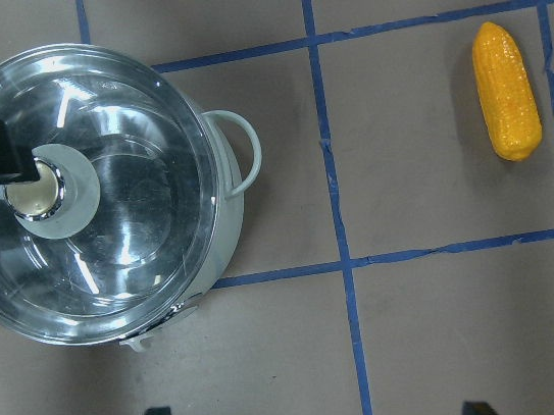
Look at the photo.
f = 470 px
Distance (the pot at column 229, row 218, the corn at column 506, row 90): 289 mm.
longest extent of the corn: 140 mm.
